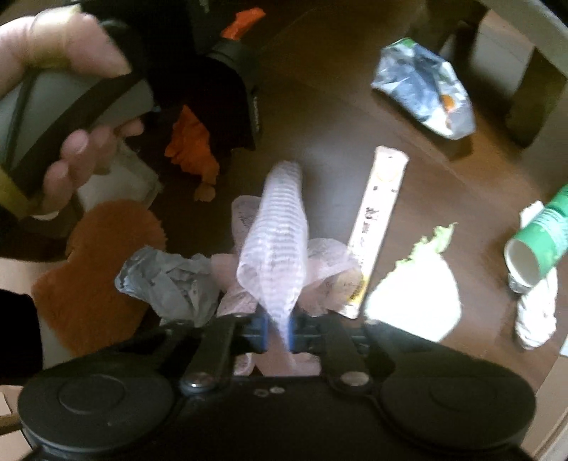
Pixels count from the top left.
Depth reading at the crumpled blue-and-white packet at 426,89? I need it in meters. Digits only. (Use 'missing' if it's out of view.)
0.198
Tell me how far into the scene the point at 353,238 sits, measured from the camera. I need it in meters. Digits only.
0.224
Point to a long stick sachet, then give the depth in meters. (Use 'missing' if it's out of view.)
376,227, 0.218 m
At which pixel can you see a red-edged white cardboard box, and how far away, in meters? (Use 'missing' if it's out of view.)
missing
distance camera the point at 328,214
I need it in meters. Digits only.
0.237
